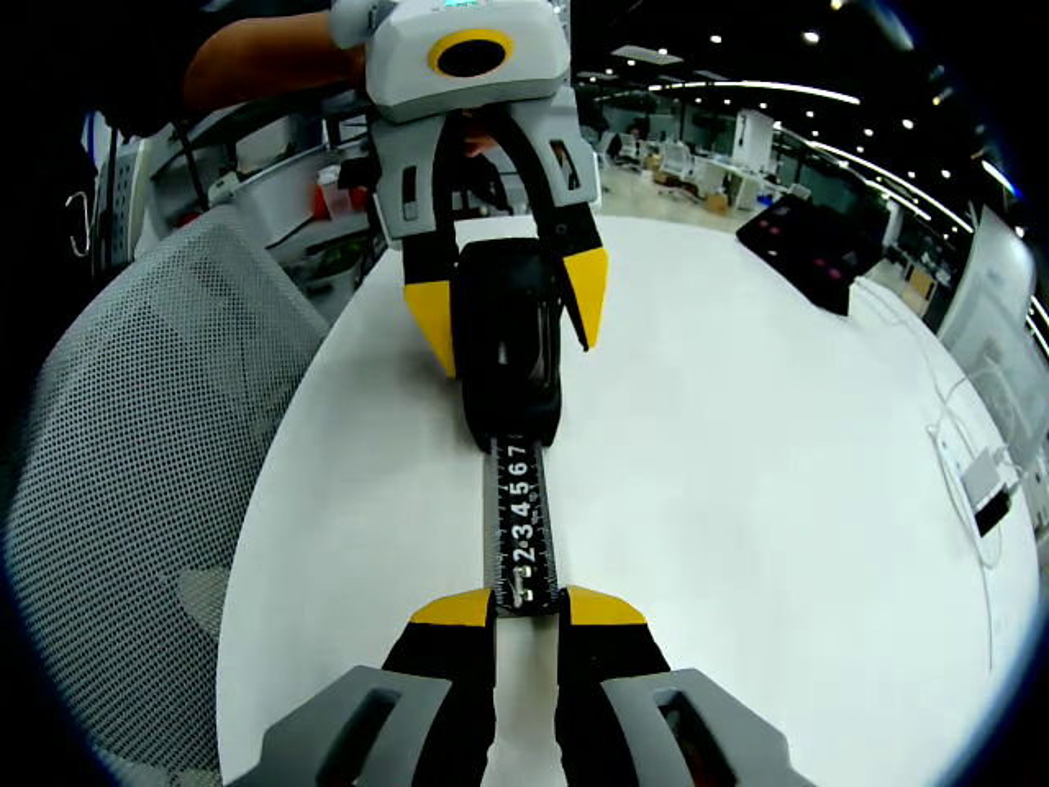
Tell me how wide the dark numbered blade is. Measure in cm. 2.1 centimeters.
